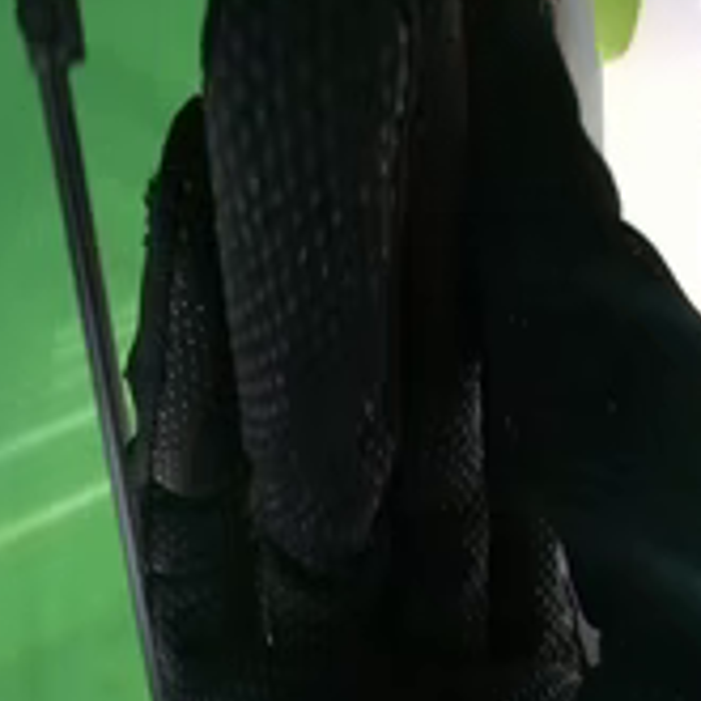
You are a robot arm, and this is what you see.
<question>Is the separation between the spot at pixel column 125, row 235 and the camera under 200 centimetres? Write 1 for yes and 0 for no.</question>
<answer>1</answer>
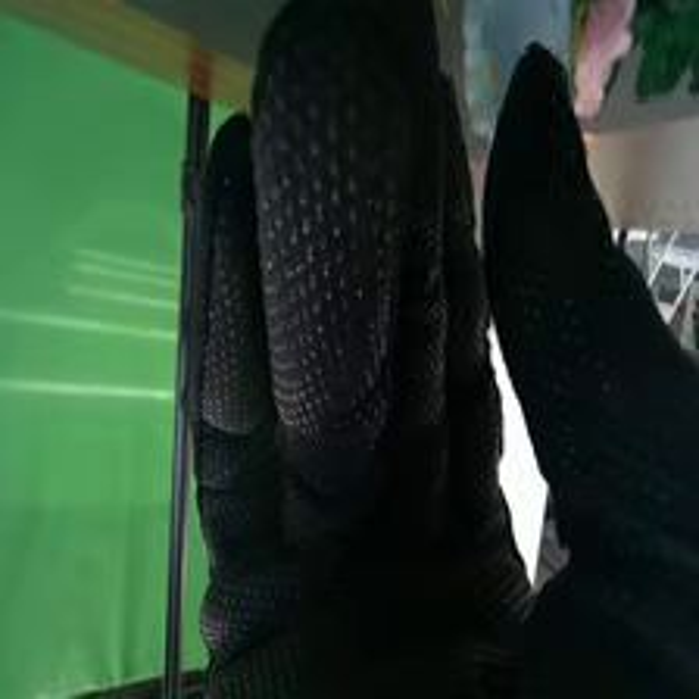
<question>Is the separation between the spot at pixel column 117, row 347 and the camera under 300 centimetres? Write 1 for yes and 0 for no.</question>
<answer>1</answer>
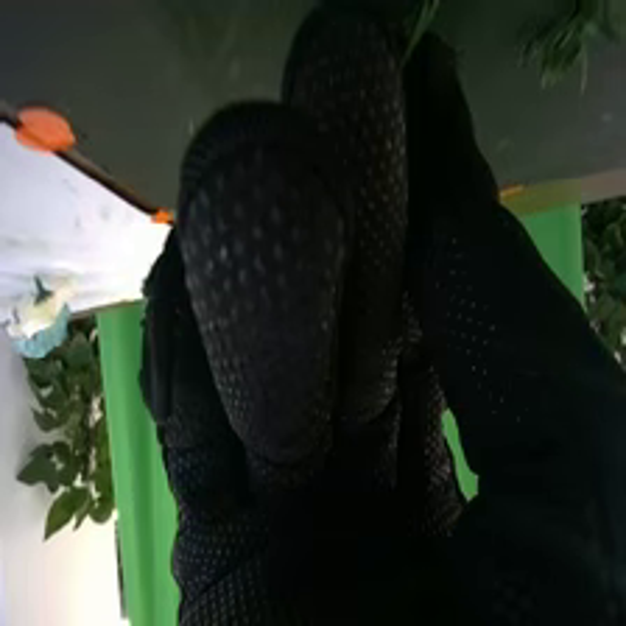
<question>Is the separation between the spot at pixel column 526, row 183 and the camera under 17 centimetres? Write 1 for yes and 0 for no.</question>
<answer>0</answer>
